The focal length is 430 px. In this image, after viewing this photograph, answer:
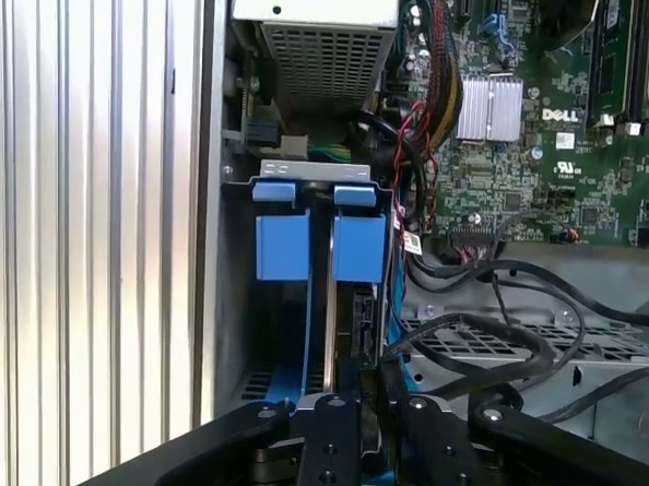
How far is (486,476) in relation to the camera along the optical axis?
7.4 cm

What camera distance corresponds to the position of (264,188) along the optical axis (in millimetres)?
169

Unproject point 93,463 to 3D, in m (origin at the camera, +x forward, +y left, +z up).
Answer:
(0.336, 0.180, -0.172)

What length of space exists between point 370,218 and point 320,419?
9.4 cm

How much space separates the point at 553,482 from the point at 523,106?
0.285 m

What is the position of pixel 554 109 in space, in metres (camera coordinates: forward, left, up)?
(0.306, -0.165, 0.096)

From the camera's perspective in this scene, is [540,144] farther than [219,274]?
Yes

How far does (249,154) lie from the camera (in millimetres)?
190

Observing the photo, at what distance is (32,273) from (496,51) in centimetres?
37.9

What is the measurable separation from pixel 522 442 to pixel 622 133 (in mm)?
286

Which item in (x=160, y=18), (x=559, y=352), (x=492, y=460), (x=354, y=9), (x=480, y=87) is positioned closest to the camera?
(x=492, y=460)

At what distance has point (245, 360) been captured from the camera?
24.9 centimetres

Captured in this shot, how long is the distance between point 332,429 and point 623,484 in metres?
0.053

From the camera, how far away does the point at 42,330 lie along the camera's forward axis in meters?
0.330

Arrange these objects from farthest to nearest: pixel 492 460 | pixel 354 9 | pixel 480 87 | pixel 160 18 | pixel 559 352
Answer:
pixel 160 18
pixel 480 87
pixel 559 352
pixel 354 9
pixel 492 460

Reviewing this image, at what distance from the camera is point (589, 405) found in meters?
0.223

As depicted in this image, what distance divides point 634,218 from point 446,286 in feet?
0.486

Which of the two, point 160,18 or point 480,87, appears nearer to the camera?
point 480,87

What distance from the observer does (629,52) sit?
28.3 centimetres

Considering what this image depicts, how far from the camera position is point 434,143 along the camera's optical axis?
25.0 cm

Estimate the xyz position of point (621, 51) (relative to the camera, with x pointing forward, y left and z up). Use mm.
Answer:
(282, -198, 128)

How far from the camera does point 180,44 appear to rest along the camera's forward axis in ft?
1.064
